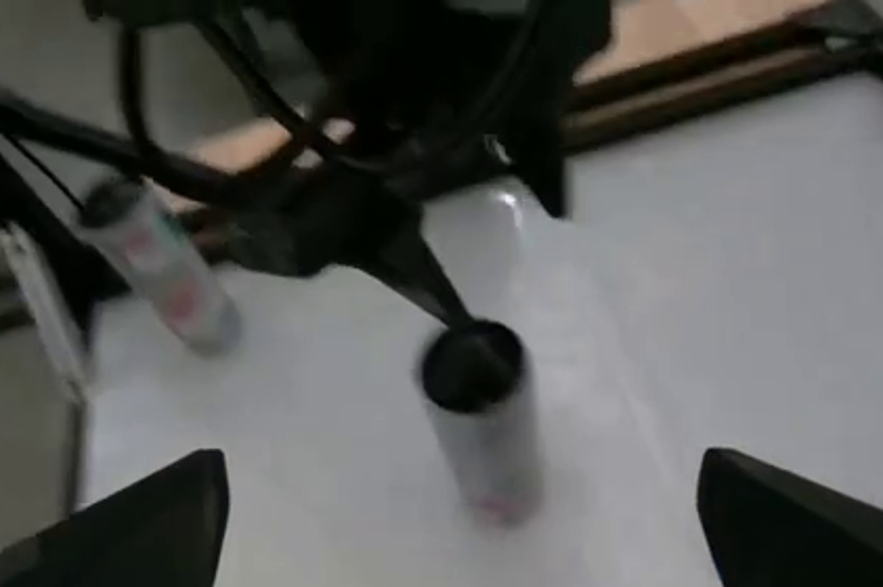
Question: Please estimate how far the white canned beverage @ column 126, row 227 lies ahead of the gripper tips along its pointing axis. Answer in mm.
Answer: Roughly 368 mm.

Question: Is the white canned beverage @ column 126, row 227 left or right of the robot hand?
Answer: Left.

